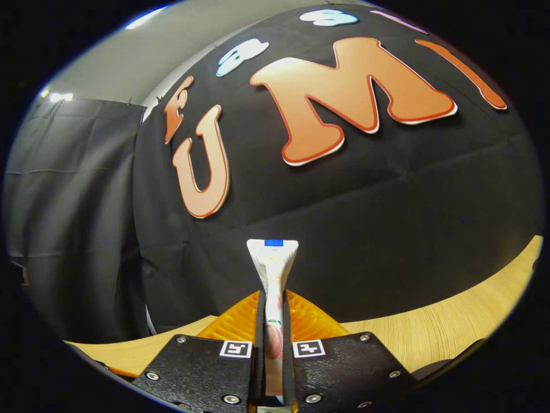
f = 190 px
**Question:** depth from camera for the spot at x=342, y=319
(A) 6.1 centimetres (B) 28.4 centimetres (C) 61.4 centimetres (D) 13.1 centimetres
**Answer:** B

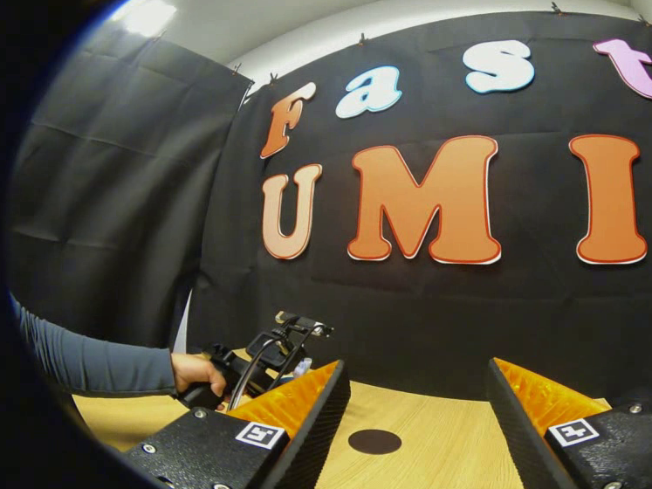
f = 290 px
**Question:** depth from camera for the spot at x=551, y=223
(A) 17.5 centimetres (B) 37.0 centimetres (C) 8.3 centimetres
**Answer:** B

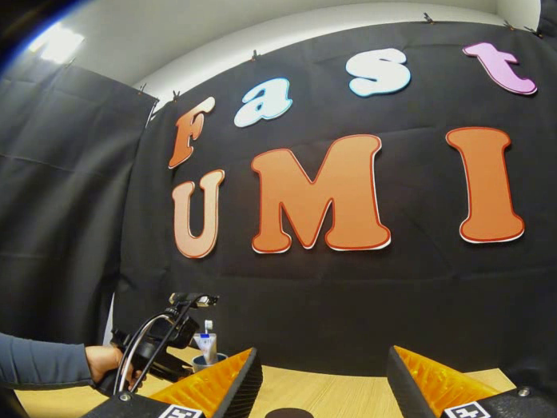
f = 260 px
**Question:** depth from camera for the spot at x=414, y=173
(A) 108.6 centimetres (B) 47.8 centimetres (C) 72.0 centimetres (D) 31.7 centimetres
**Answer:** B

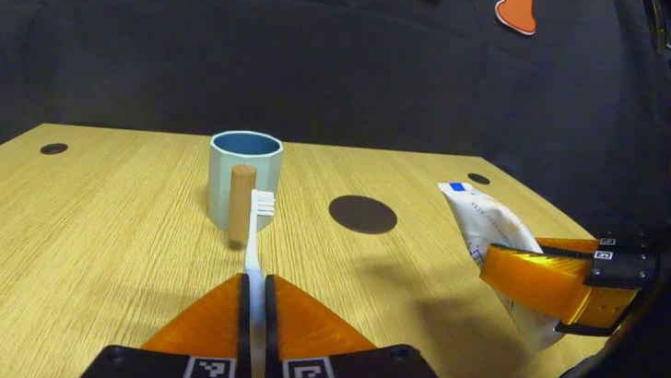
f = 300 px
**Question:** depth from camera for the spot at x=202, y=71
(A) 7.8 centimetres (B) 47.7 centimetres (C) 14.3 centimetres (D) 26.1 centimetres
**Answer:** B

